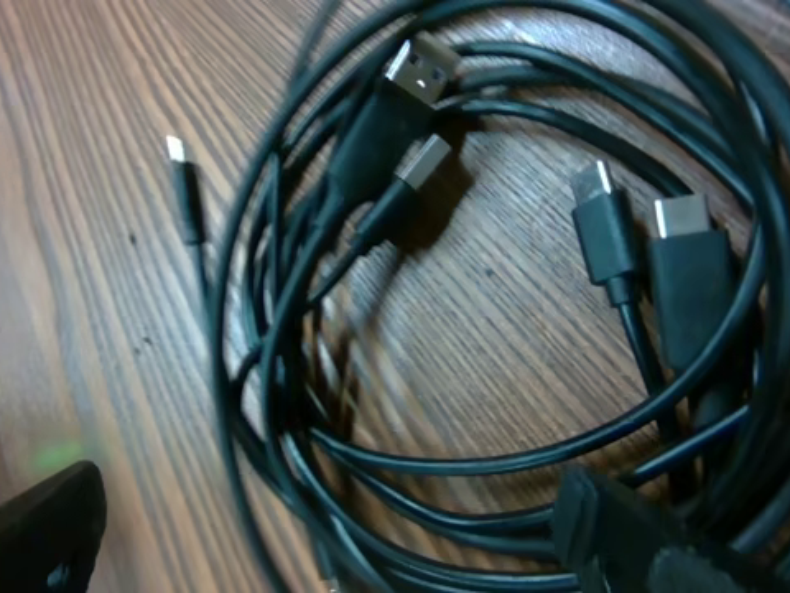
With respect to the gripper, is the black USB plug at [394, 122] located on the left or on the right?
right
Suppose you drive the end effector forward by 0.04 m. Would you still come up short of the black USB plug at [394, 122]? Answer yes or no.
yes
